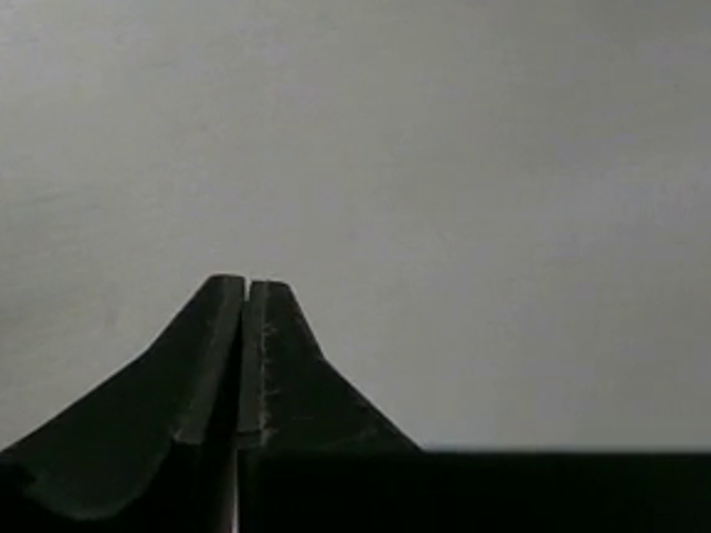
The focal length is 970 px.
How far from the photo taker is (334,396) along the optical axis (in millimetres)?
99

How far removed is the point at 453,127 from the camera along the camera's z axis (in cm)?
40.7

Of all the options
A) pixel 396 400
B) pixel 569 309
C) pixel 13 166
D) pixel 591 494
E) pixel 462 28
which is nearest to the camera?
pixel 591 494

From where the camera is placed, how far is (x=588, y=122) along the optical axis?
449 millimetres

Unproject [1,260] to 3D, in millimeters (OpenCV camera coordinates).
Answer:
(-118, -2, 317)

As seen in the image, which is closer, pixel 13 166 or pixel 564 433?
pixel 13 166

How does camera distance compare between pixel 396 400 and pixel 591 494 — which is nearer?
pixel 591 494

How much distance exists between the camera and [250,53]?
1.142 feet

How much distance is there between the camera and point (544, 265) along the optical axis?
45.6cm

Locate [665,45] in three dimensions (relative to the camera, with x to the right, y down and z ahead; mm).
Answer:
(147, -105, 465)

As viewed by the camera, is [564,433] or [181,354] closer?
[181,354]

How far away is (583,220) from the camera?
463 millimetres

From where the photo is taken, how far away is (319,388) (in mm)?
99

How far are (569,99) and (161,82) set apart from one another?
19.6 centimetres

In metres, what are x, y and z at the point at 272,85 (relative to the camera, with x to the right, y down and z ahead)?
(-0.031, -0.068, 0.356)

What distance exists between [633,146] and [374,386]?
1.304ft

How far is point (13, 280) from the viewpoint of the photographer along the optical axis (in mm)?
321

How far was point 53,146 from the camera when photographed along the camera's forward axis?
31.7cm

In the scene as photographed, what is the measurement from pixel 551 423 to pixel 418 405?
1.322ft

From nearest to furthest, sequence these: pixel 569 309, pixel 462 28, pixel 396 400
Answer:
pixel 396 400, pixel 462 28, pixel 569 309

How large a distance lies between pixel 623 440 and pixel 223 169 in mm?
276

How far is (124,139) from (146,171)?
0.014 meters

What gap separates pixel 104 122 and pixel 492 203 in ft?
0.591
